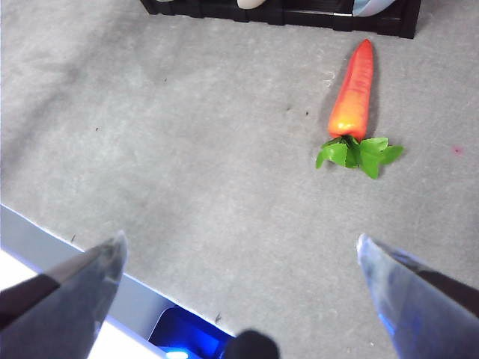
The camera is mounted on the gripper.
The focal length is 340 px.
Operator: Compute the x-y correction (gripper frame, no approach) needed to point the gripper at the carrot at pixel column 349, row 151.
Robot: Right 10.4cm; down 2.3cm.
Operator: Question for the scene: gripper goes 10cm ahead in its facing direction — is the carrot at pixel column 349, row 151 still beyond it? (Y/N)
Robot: Y.
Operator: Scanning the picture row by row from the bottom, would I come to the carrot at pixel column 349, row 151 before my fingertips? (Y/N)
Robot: N.
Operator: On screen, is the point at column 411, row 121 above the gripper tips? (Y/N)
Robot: Y.
